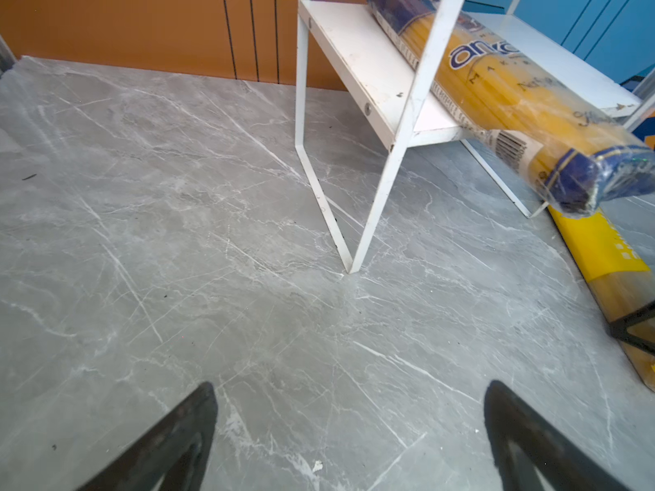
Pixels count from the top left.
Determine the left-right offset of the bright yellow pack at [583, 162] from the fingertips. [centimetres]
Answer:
11.3cm to the right
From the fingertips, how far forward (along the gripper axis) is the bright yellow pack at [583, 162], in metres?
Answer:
0.070m
